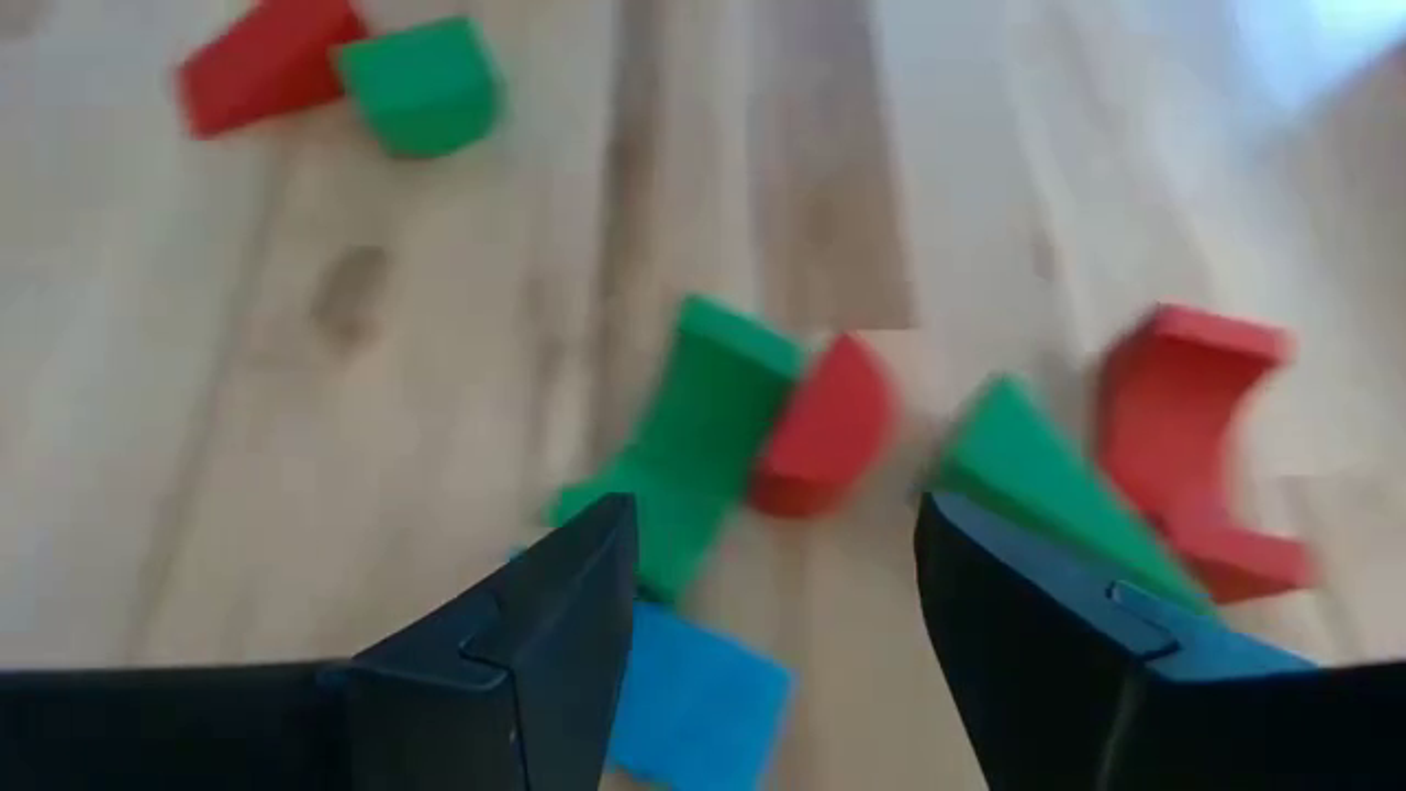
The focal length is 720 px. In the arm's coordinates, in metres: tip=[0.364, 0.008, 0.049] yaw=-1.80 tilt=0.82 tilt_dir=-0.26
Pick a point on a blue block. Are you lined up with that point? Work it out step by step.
Blue block: pixel (706, 693)
Where the gripper would land if it went straight down: (752, 599)
Offset right in the image ≈ -0.011 m
Offset up in the image ≈ -0.020 m
Image right, in the arm's axes = (cos(yaw), sin(yaw)) = (cos(-1.80), sin(-1.80)) = (-0.227, -0.974)
Image up, in the arm's axes = (-sin(yaw), cos(yaw)) = (0.974, -0.227)
Move = offset right × image right + offset up × image up = -0.011 × (-0.227, -0.974) + (-0.020) × (0.974, -0.227) = (-0.017, 0.015) m
Goal = tip + move = (0.364, 0.008) + (-0.017, 0.015) = (0.347, 0.023) m
Length of the move = √((-0.017)² + 0.015²) = 0.023 m
Lined up (within 0.02 m)? 0.023 ≥ 0.02, so no
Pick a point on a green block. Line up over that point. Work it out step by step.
Green block: pixel (418, 73)
Where the gripper would land if it went straight down: (752, 599)
Offset right in the image ≈ -0.093 m
Offset up in the image ≈ 0.138 m
Image right, in the arm's axes = (cos(yaw), sin(yaw)) = (cos(-1.80), sin(-1.80)) = (-0.227, -0.974)
Image up, in the arm's axes = (-sin(yaw), cos(yaw)) = (0.974, -0.227)
Move = offset right × image right + offset up × image up = -0.093 × (-0.227, -0.974) + 0.138 × (0.974, -0.227) = (0.156, 0.059) m
Goal = tip + move = (0.364, 0.008) + (0.156, 0.059) = (0.520, 0.067) m
Length of the move = √(0.156² + 0.059²) = 0.167 m
Lined up to begin with (within 0.02 m)? 0.167 ≥ 0.02, so no
